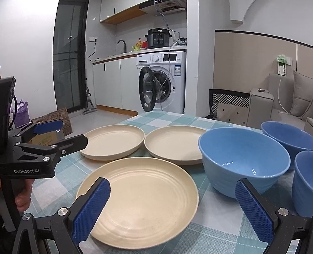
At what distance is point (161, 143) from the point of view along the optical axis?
41.6 cm

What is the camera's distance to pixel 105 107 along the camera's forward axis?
250.8 centimetres

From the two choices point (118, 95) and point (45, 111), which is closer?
point (45, 111)

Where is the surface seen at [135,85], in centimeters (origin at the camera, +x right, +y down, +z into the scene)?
(-28.4, -54.2, 192.9)

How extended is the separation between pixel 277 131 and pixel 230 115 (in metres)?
1.546

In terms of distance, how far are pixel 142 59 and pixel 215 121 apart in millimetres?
1344

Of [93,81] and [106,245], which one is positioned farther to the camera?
[93,81]

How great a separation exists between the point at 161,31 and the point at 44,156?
177.8 cm

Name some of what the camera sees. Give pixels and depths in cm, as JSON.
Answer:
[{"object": "big bowl", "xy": [242, 159], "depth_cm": 27.4}]

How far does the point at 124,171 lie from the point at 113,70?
6.942ft

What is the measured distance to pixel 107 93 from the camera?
2360mm

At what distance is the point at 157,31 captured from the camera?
149.0cm

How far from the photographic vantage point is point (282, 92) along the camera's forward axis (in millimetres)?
1143

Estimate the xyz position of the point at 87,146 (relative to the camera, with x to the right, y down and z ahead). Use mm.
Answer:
(-202, 53, 406)

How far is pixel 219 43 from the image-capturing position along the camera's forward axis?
1.551 meters

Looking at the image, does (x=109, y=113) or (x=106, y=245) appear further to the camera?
(x=109, y=113)

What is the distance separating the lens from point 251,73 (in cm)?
142.7

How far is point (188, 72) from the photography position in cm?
138.9
